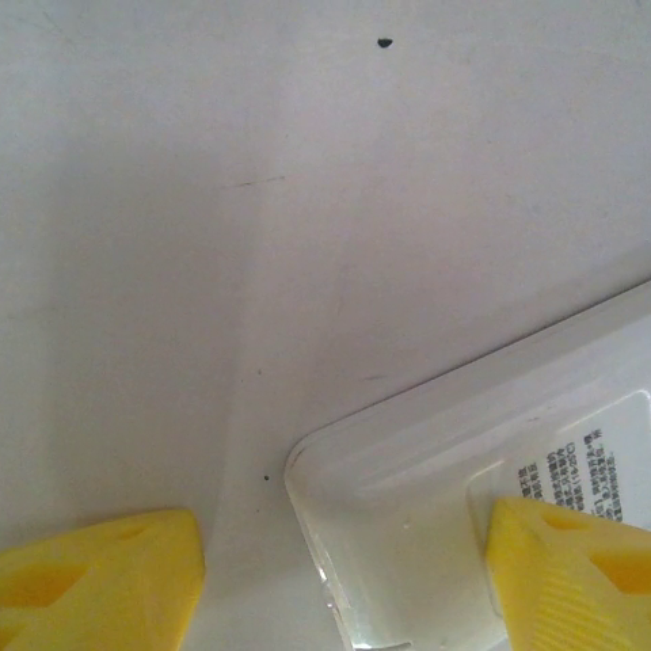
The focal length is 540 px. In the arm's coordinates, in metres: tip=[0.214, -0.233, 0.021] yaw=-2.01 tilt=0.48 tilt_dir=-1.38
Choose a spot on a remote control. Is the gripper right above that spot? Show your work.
Remote control: pixel (438, 463)
Spot straight below the gripper: (339, 523)
Error right in the picture ≈ 0.012 m
Error up in the picture ≈ 0.014 m
Picture right, in the arm's axes = (cos(yaw), sin(yaw)) = (cos(-2.01), sin(-2.01)) = (-0.425, -0.905)
Picture up, in the arm's axes = (-sin(yaw), cos(yaw)) = (0.905, -0.425)
Move = error right · picture right + error up · picture up = 0.012 · (-0.425, -0.905) + 0.014 · (0.905, -0.425) = (0.008, -0.017) m
New position = tip + move = (0.214, -0.233) + (0.008, -0.017) = (0.222, -0.250) m
Distance to move = √(0.008² + (-0.017)²) = 0.019 m
Lined up (within 0.02 m)? 0.019 < 0.02, so yes
